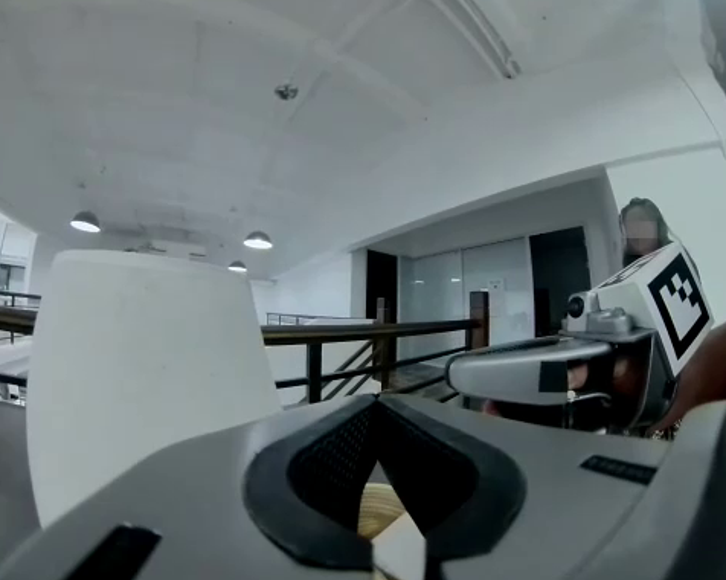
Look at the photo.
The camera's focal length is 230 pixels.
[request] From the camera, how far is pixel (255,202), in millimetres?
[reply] 4301 millimetres
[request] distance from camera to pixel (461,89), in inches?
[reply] 80.7 inches
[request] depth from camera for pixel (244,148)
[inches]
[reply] 118.7 inches
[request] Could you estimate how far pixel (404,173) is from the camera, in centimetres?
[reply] 270.4 centimetres
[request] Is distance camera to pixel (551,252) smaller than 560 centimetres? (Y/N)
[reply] Y
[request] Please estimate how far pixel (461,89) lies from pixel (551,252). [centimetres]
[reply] 276.4 centimetres
